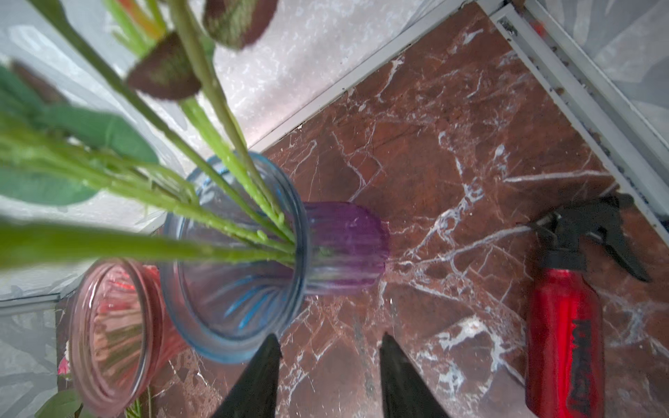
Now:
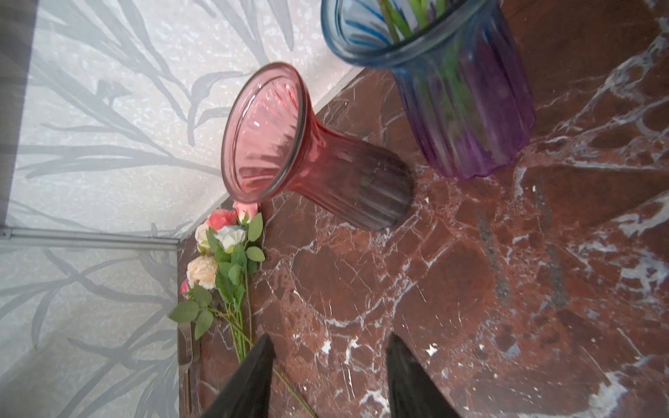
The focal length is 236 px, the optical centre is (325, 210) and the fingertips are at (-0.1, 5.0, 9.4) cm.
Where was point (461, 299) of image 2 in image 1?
[341, 391]
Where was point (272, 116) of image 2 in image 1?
[120, 302]
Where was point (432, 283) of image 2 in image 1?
[320, 375]
